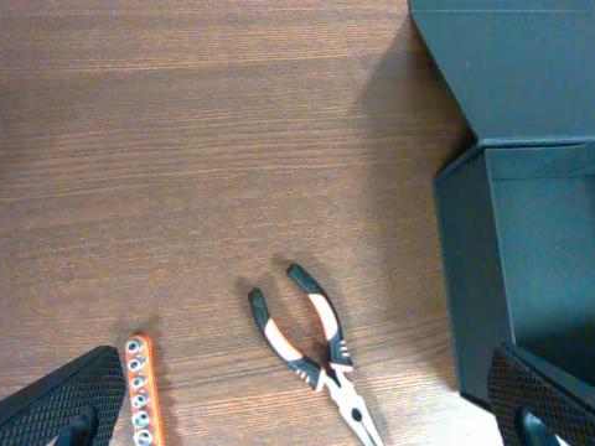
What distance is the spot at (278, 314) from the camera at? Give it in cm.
32.2 centimetres
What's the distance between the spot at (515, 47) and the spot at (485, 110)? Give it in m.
0.104 metres
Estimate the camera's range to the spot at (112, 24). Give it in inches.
14.3 inches
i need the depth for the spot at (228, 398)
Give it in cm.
30.9 centimetres
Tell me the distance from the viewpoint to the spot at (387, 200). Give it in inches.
13.6 inches
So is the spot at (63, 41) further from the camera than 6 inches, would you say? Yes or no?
Yes
